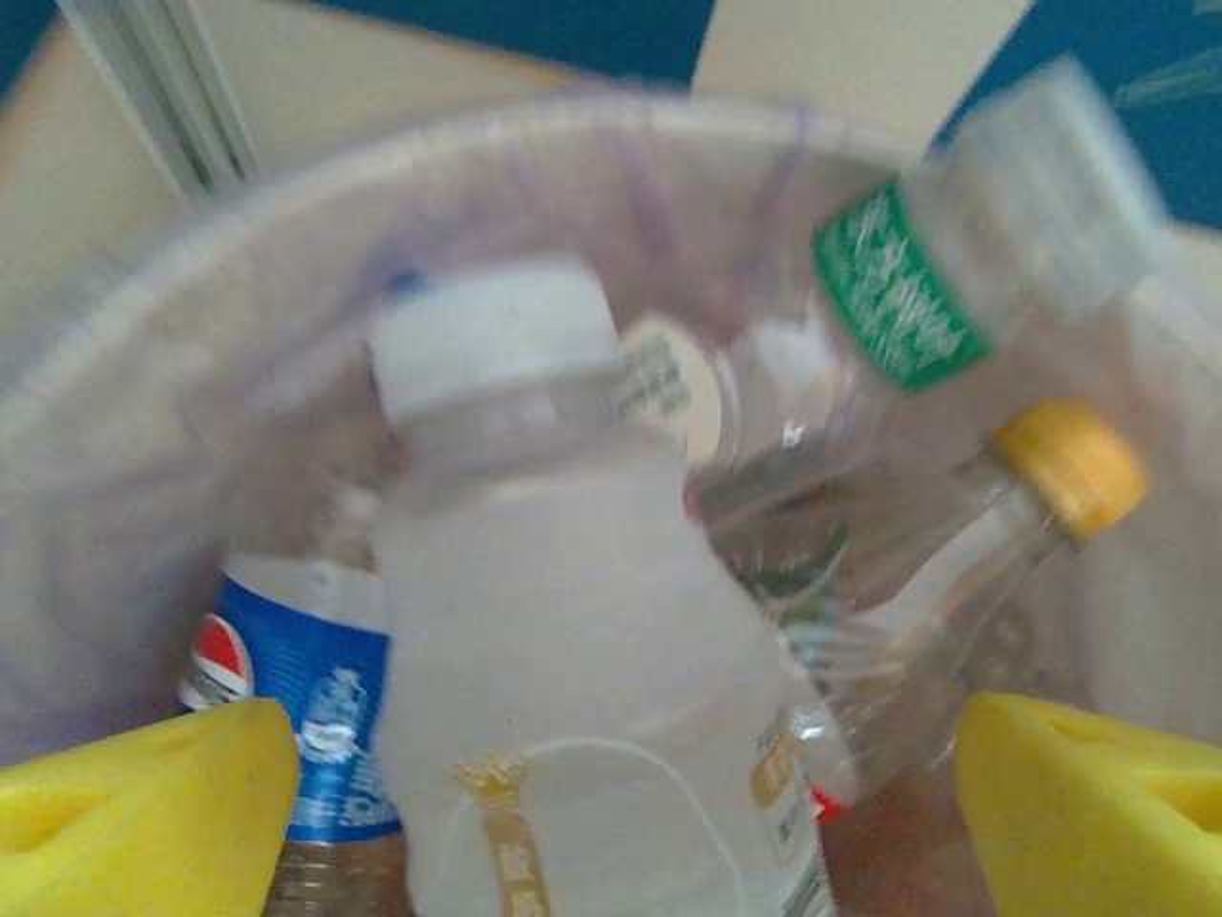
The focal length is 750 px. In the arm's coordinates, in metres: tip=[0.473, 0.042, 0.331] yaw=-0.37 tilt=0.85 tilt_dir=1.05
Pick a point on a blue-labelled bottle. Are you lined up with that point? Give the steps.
Blue-labelled bottle: at (306, 698)
Going straight down, the gripper lands at: (617, 738)
Error right in the picture ≈ -0.052 m
Error up in the picture ≈ 0.009 m
Picture right, in the arm's axes = (cos(yaw), sin(yaw)) = (cos(-0.37), sin(-0.37)) = (0.932, -0.362)
Picture up, in the arm's axes = (-sin(yaw), cos(yaw)) = (0.362, 0.932)
Move = error right × picture right + error up × picture up = -0.052 × (0.932, -0.362) + 0.009 × (0.362, 0.932) = (-0.045, 0.027) m
New position = tip + move = (0.473, 0.042) + (-0.045, 0.027) = (0.428, 0.069) m
Length of the move = √((-0.045)² + 0.027²) = 0.052 m
Lined up (within 0.02 m)? 0.052 ≥ 0.02, so no
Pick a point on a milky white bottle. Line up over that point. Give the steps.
Milky white bottle: at (554, 667)
Going straight down, the gripper lands at: (617, 738)
Error right in the picture ≈ -0.008 m
Error up in the picture ≈ 0.009 m
Picture right, in the arm's axes = (cos(yaw), sin(yaw)) = (cos(-0.37), sin(-0.37)) = (0.932, -0.362)
Picture up, in the arm's axes = (-sin(yaw), cos(yaw)) = (0.362, 0.932)
Move = error right × picture right + error up × picture up = -0.008 × (0.932, -0.362) + 0.009 × (0.362, 0.932) = (-0.004, 0.011) m
New position = tip + move = (0.473, 0.042) + (-0.004, 0.011) = (0.469, 0.053) m
Length of the move = √((-0.004)² + 0.011²) = 0.012 m
Lined up to begin with (within 0.02 m)? 0.012 < 0.02, so yes
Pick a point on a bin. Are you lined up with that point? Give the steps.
Bin: at (191, 249)
Going straight down, the gripper lands at: (617, 738)
Error right in the picture ≈ -0.069 m
Error up in the picture ≈ 0.076 m
Picture right, in the arm's axes = (cos(yaw), sin(yaw)) = (cos(-0.37), sin(-0.37)) = (0.932, -0.362)
Picture up, in the arm's axes = (-sin(yaw), cos(yaw)) = (0.362, 0.932)
Move = error right × picture right + error up × picture up = -0.069 × (0.932, -0.362) + 0.076 × (0.362, 0.932) = (-0.037, 0.096) m
New position = tip + move = (0.473, 0.042) + (-0.037, 0.096) = (0.436, 0.138) m
Length of the move = √((-0.037)² + 0.096²) = 0.103 m
Lined up (within 0.02 m)? 0.103 ≥ 0.02, so no
